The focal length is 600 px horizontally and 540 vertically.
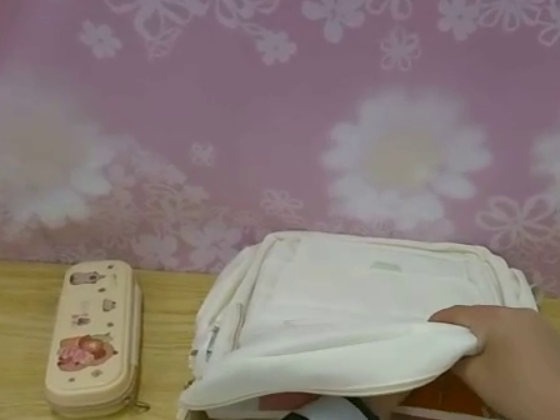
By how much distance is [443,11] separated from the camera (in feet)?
1.822

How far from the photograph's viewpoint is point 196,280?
0.751 m

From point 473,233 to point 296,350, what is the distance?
41.0cm

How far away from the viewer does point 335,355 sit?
0.366 m

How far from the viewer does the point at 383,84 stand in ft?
1.983

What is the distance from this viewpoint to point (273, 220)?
0.737 metres

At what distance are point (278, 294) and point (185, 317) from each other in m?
0.163

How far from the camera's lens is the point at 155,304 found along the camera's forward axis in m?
0.717

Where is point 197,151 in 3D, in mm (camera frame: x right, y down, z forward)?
(-84, -65, 672)

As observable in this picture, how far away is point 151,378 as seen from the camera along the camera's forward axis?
2.051 feet

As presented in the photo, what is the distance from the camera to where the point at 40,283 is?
748mm

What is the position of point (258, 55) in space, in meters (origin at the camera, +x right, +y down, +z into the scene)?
(-0.017, -0.155, 0.596)

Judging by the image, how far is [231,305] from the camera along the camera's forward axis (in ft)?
1.939

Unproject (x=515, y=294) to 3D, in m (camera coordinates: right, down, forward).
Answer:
(0.254, 0.100, 0.617)
